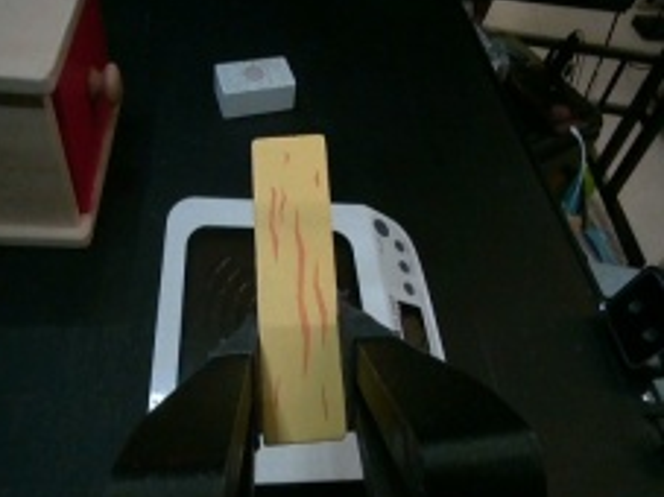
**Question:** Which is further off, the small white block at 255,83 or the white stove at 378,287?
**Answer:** small white block

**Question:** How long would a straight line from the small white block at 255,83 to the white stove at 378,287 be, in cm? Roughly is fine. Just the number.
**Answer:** 20

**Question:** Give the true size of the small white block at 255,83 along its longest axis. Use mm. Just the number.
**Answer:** 71

